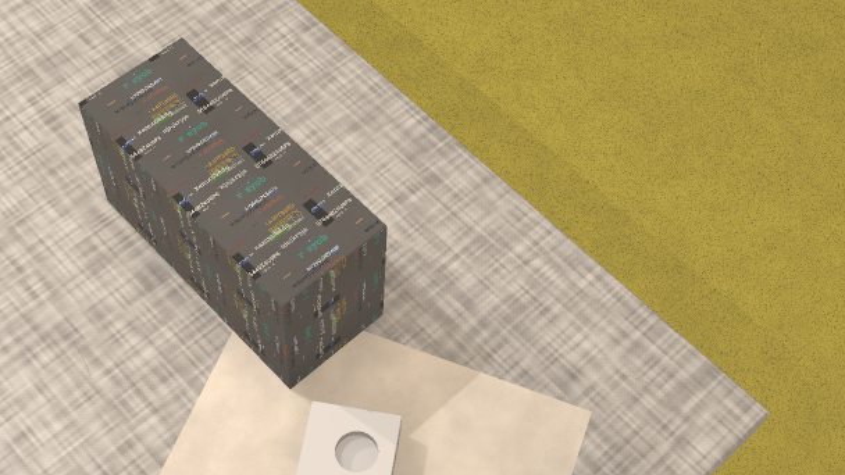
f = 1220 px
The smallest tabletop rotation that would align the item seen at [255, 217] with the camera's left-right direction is 46°.
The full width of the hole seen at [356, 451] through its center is 2.9 centimetres.
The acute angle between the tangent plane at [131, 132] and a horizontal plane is 0°.
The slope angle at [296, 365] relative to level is 90°.
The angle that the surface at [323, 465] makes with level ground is 0°.
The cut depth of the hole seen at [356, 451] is 0.7 centimetres.
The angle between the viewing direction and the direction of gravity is 32°.
